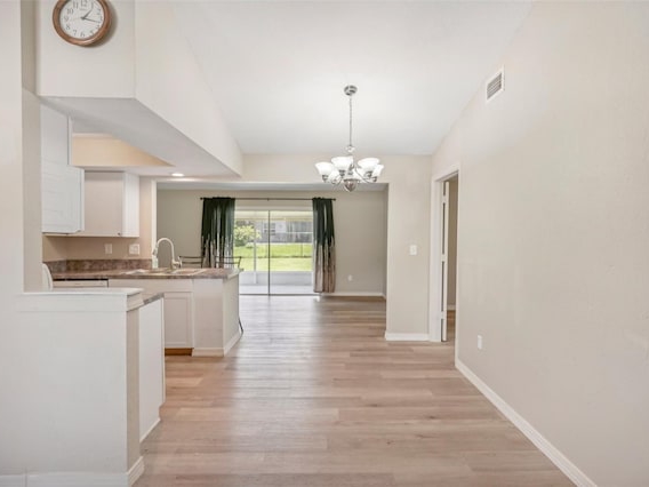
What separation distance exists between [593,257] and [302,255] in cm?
678

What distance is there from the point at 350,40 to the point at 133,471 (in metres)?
3.21

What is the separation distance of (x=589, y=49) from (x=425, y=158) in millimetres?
2772

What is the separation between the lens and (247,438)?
8.03 ft

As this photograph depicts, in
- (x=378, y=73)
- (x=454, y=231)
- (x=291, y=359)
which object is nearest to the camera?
(x=378, y=73)

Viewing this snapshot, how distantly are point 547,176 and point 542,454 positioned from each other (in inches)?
69.4

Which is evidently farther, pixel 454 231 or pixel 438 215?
pixel 454 231

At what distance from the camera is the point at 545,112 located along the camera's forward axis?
2334 millimetres

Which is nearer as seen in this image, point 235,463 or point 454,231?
point 235,463

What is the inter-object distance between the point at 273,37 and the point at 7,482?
3.25 metres

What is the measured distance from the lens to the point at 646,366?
5.23ft

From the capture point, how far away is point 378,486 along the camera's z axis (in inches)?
77.8

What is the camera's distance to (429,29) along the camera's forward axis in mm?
2714

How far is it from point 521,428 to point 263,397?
6.51ft

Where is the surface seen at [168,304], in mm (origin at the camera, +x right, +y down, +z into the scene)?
(-1759, 690, 4117)

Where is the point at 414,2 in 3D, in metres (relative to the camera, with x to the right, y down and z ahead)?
(0.63, -1.67, 2.50)

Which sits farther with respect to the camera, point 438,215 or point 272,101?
point 438,215

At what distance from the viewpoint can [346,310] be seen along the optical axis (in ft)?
22.0

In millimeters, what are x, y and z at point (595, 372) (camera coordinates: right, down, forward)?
(1440, 682, 1889)

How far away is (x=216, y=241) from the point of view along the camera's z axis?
8.04 meters

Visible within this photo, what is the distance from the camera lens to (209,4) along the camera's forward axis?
99.3 inches

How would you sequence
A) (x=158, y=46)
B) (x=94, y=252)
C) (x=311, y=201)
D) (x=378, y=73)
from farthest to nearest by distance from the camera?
(x=311, y=201), (x=94, y=252), (x=378, y=73), (x=158, y=46)

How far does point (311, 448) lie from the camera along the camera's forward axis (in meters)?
2.33
